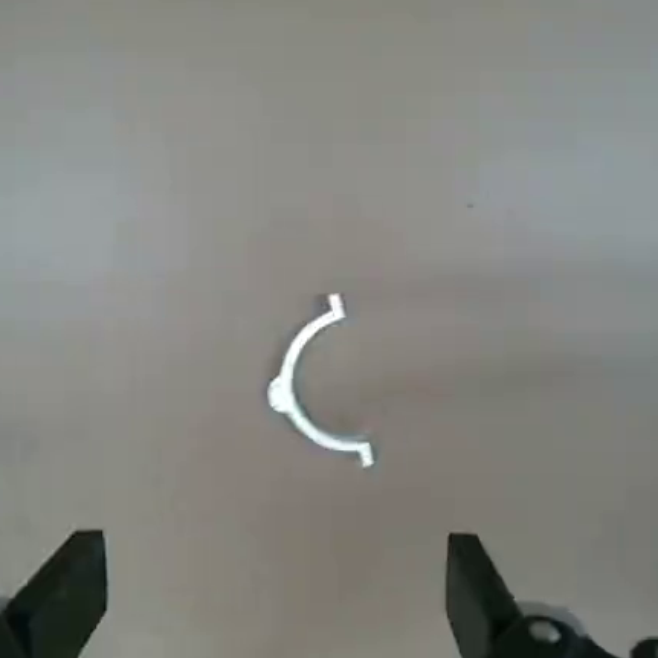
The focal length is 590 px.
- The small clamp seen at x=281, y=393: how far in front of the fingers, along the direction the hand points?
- 0.350 m ahead.
